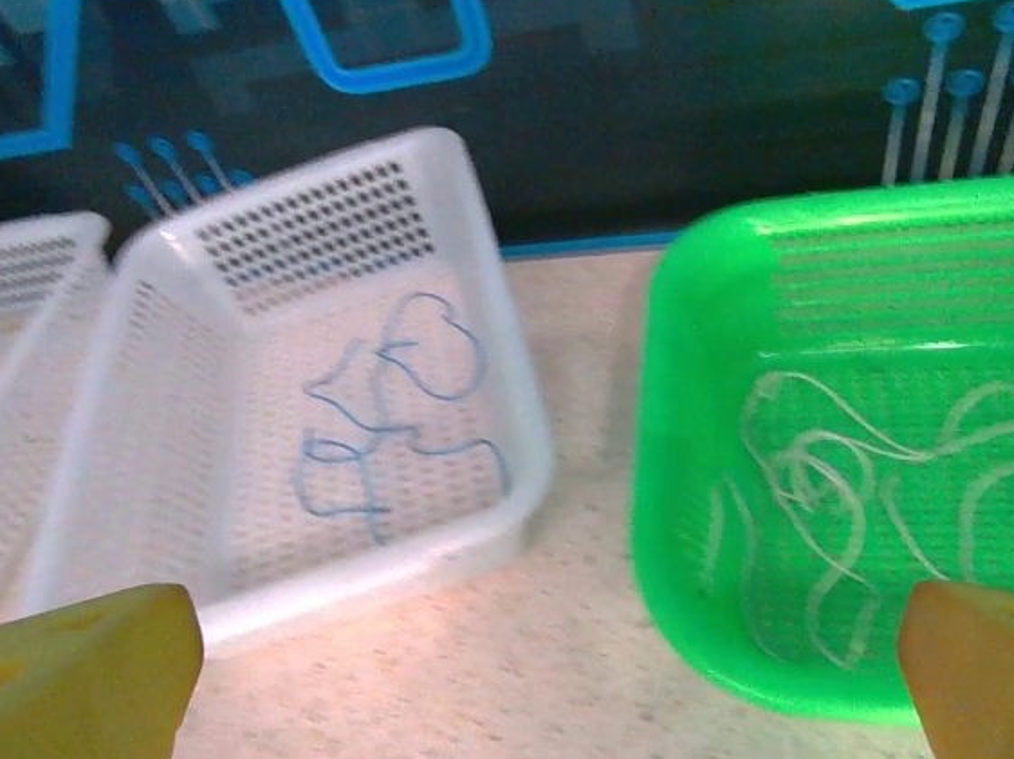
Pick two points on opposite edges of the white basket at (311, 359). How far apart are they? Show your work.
Real span ≈ 26.4 cm
Edges: (59, 467), (521, 330)
Span in the image = sqrt((521 - 59)^2 + (467 - 330)^2) = 482 px
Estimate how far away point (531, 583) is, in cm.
38.6
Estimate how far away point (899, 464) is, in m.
0.37
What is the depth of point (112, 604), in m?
0.09
